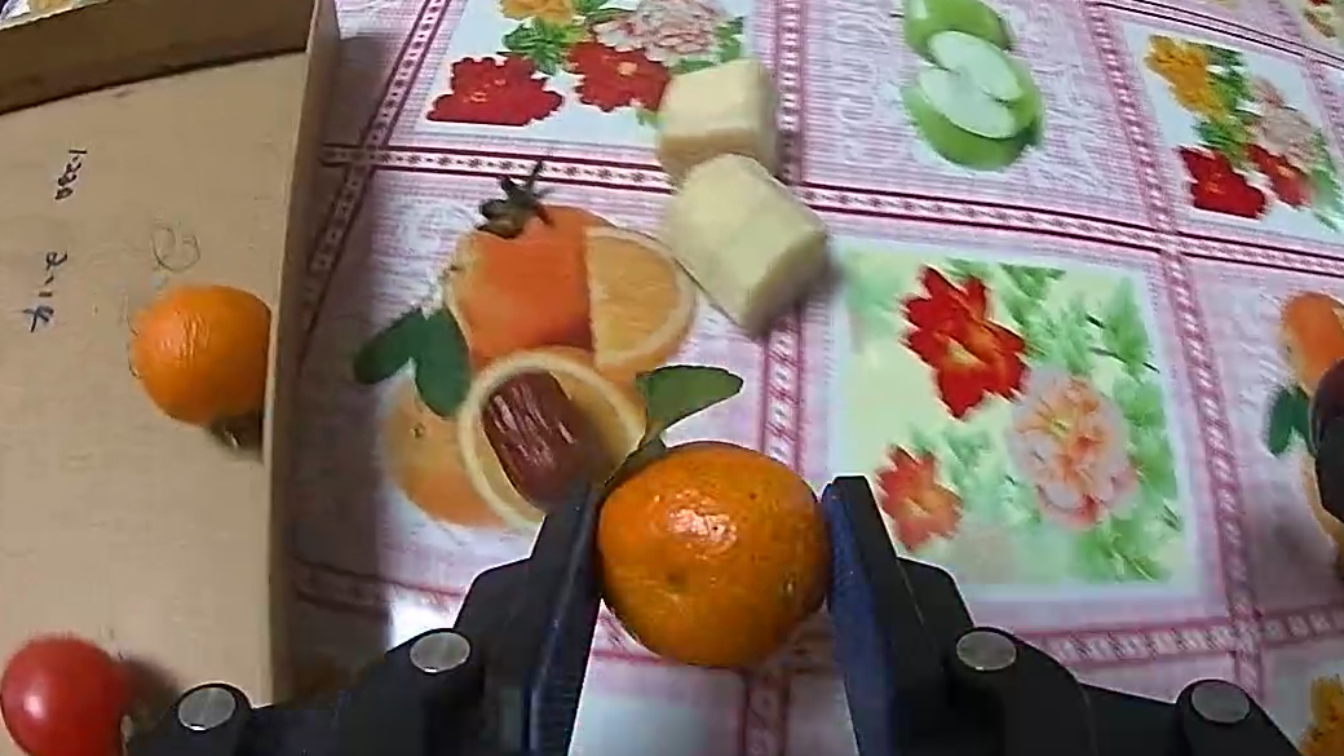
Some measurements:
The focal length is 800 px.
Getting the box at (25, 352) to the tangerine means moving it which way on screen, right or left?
right
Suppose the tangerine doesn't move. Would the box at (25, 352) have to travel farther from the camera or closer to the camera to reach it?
closer
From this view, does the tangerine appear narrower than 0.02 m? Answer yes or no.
no
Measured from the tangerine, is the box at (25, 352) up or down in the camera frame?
up
